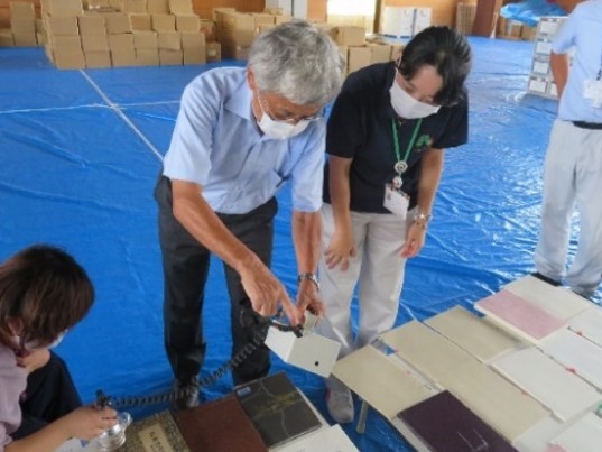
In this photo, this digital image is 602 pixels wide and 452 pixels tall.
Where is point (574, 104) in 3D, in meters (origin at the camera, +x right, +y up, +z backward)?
(1.21, 0.54, -2.24)

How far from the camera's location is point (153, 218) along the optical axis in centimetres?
286

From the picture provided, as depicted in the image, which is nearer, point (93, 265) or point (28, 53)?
point (93, 265)

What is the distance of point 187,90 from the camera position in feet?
3.87

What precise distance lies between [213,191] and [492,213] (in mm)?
2354

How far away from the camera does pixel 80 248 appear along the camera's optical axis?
2.54 meters

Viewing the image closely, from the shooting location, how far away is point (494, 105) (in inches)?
225

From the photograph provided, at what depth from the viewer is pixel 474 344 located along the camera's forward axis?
163 cm

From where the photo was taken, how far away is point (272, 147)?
126 centimetres

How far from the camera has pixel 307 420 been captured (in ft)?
4.10

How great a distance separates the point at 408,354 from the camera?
61.6 inches

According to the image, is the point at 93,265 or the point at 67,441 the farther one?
the point at 93,265

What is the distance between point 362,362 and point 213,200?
2.17 feet

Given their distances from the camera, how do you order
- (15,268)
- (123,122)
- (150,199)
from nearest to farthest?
1. (15,268)
2. (150,199)
3. (123,122)

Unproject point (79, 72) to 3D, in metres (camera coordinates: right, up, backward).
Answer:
(-2.65, 1.84, -6.16)

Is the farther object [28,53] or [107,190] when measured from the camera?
[28,53]

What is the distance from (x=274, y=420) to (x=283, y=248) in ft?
4.95

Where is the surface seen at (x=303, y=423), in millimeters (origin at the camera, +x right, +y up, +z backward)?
(6, -478, -1238)

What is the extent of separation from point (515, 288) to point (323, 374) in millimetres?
976

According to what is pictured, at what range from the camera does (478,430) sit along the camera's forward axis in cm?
128

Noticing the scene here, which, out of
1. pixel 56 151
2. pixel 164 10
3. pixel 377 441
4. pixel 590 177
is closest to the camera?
pixel 377 441

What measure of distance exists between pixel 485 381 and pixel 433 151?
2.30 ft

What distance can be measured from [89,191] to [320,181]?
2231 millimetres
